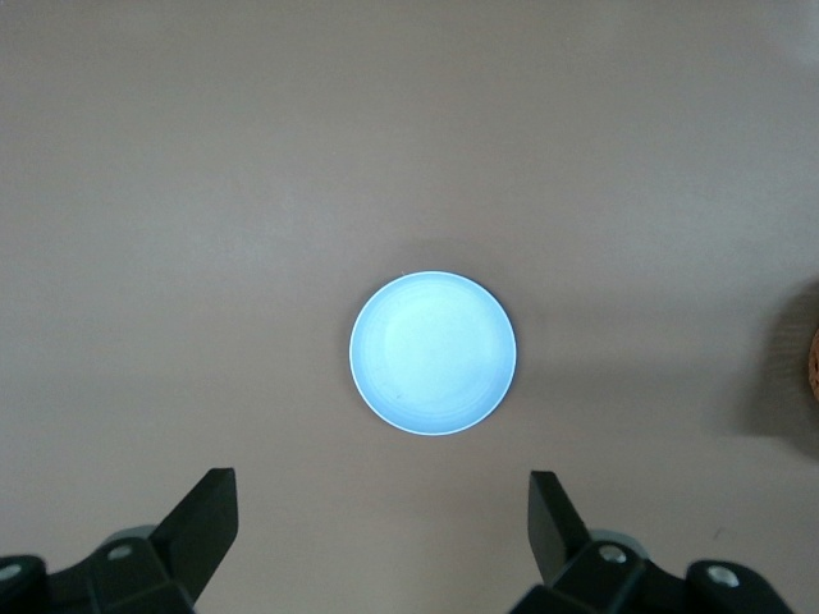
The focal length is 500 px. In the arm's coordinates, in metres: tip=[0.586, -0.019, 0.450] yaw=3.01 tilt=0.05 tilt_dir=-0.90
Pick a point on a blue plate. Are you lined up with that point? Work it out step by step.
Blue plate: pixel (433, 354)
Going straight down, the gripper lands at: (419, 344)
Gap right in the image ≈ 0.017 m
Gap up in the image ≈ -0.014 m
Image right, in the arm's axes = (cos(yaw), sin(yaw)) = (cos(3.01), sin(3.01)) = (-0.991, 0.131)
Image up, in the arm's axes = (-sin(yaw), cos(yaw)) = (-0.131, -0.991)
Move = gap right × image right + gap up × image up = 0.017 × (-0.991, 0.131) + (-0.014) × (-0.131, -0.991) = (-0.015, 0.016) m
New position = tip + move = (0.586, -0.019) + (-0.015, 0.016) = (0.571, -0.003) m
Length of the move = √((-0.015)² + 0.016²) = 0.022 m
Lined up (within 0.02 m)? 0.022 ≥ 0.02, so no
